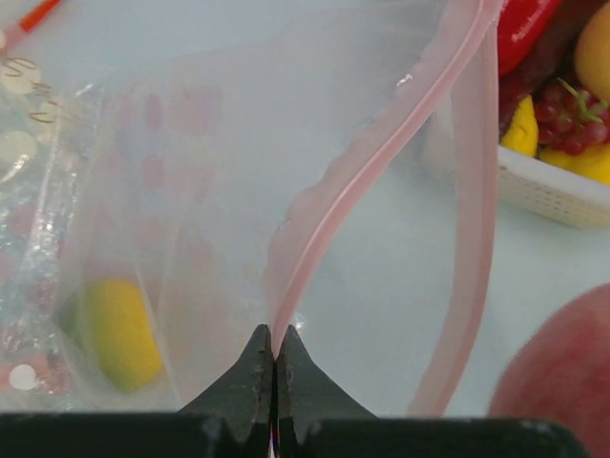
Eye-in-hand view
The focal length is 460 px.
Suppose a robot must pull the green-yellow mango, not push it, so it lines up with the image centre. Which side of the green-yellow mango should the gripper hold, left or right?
right
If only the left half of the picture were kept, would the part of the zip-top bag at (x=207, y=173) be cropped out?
no
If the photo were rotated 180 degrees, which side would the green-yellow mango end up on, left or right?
right
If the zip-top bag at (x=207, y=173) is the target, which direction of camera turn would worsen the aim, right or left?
right
